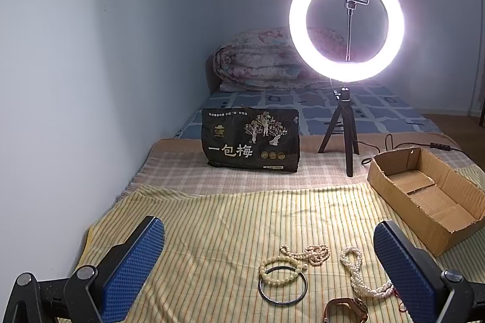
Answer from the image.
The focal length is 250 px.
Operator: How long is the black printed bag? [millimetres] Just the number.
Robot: 237
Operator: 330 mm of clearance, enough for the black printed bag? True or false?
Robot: true
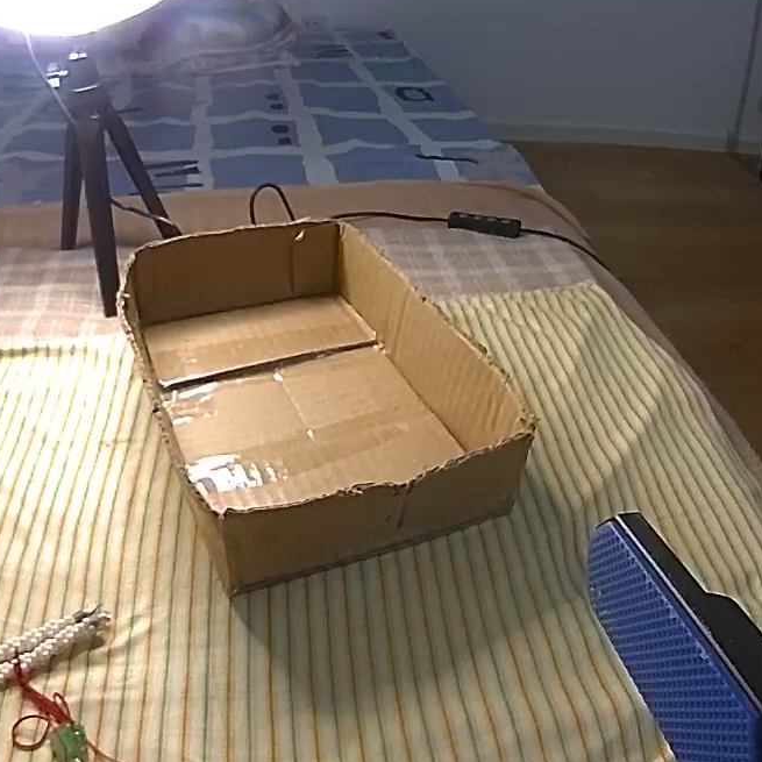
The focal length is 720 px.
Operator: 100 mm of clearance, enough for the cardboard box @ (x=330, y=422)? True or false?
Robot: false
